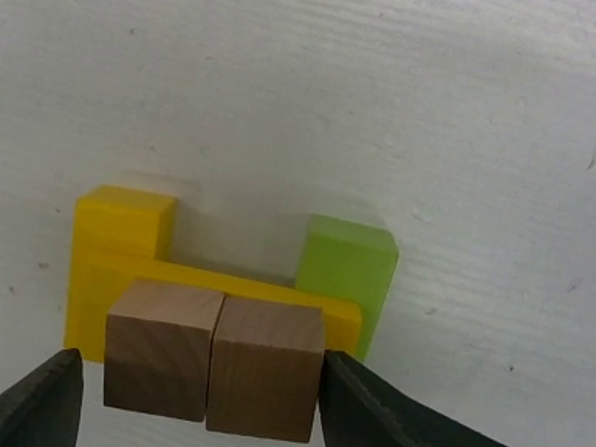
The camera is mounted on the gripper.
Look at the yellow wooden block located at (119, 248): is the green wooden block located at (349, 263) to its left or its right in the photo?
right
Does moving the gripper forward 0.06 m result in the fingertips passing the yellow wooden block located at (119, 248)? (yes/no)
yes
